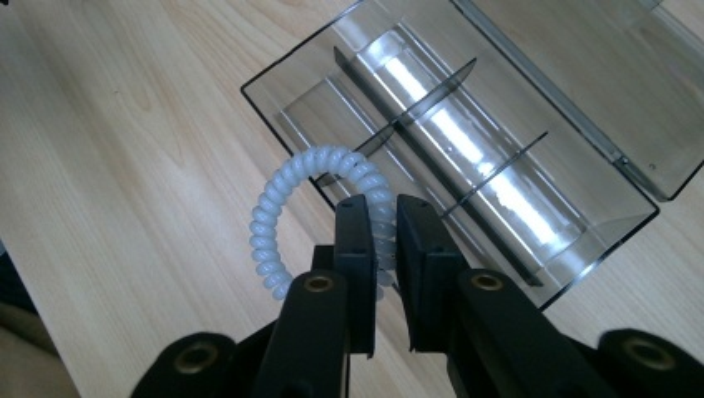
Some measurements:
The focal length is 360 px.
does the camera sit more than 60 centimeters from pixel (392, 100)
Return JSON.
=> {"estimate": false}
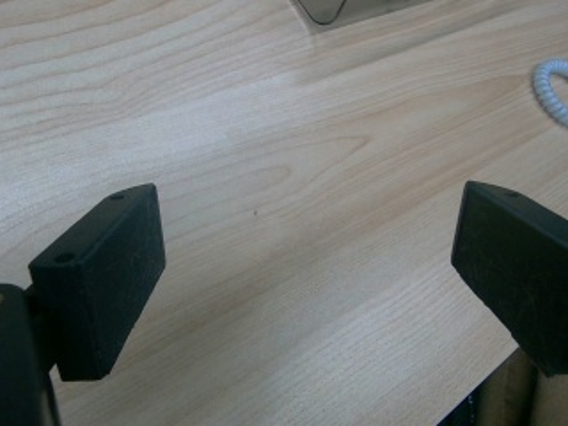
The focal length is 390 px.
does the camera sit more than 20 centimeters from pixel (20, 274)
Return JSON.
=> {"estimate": false}
